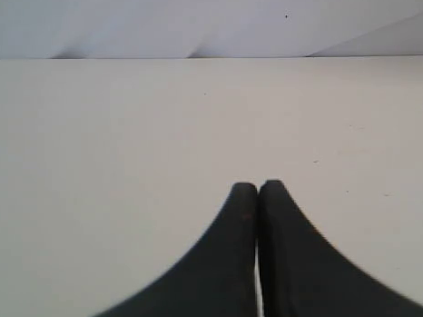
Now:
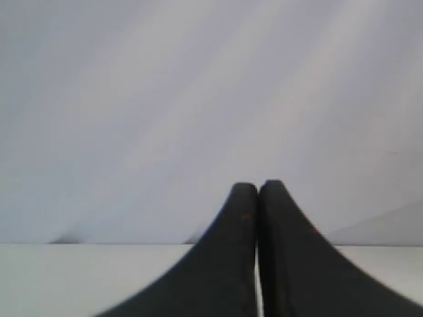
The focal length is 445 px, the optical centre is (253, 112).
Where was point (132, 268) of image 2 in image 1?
[136, 80]
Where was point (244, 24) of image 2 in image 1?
out of view
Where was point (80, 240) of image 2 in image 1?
[80, 55]
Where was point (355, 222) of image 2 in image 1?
[364, 32]
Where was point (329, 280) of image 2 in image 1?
on the gripper
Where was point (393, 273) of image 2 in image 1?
[399, 79]
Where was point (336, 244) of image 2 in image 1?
[342, 55]
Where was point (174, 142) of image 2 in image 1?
out of view
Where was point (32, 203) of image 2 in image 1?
[22, 17]
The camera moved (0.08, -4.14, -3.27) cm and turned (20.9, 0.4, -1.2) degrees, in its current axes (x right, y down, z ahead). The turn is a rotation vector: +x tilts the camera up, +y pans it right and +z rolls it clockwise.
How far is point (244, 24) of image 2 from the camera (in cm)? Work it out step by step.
In image 1: out of view, so can't triangulate
Depth by eye ≈ 60.0 cm
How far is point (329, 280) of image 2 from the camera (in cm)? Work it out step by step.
In image 1: it moves with the camera, so can't triangulate
Depth by eye ≈ 7.2 cm
